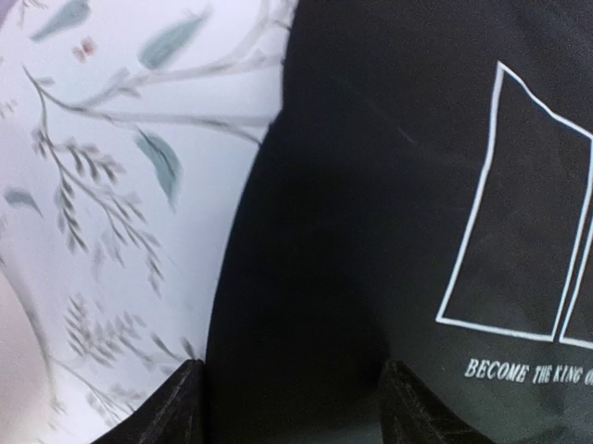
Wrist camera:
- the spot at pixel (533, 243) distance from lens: 10.2 cm
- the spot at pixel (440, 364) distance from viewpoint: 9.8 cm
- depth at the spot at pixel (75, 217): 9.3 cm
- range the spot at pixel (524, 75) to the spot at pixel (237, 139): 12.3 cm
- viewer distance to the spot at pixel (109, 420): 9.3 cm
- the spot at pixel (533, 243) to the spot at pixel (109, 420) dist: 18.4 cm
